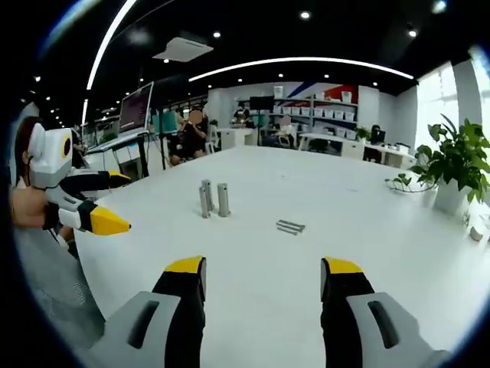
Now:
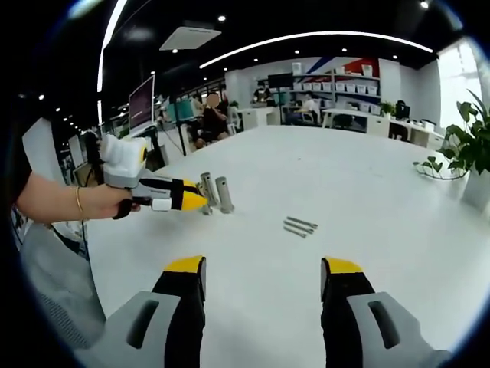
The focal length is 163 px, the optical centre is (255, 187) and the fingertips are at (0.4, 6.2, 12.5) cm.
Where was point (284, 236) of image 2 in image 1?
[278, 235]
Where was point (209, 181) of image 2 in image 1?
[209, 187]
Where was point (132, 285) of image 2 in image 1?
[132, 280]
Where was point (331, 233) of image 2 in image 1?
[317, 231]
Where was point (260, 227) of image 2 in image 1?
[256, 227]
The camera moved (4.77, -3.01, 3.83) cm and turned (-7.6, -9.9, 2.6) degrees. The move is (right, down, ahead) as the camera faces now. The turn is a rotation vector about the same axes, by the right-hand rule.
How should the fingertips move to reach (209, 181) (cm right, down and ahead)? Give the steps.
In image 1: (209, 187)
Lens distortion: small
Corrected for the turn = (209, 187) rotated by (7.6, 9.9, -2.6) degrees = (238, 167)
Shift in x = 238 − 209 = 29 px
Pixels from centre = 238 − 255 = -17 px
Depth = (focal length × move right − pixels from centre × move ahead) / shift = (163 × 4.77 − (-17) × 3.83) / 29 = (777.51 − (-65.11)) / 29 = 842.62 / 29 = 29.1 cm
Right of the camera ≈ -8.5 cm
Down from the camera ≈ -1.1 cm
From the fingertips = (right, down, depth) − fingertips = (-8.5, -1.1, 29.1) − (0.4, 6.2, 12.5) = (-8.9, -7.3, 16.6) cm
If I closed now, would that point be between the fingertips? no
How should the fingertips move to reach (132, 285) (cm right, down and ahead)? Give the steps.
In image 1: (132, 280)
Lens distortion: too large to triangulate
Depth ≈ 15.3 cm
Right of the camera ≈ -18.0 cm
Down from the camera ≈ 14.5 cm
From the fingertips = (right, down, depth) − fingertips = (-18.0, 14.5, 15.3) − (0.4, 6.2, 12.5) = (-18.4, 8.3, 2.8) cm
If I closed now, would that point be between the fingertips? no
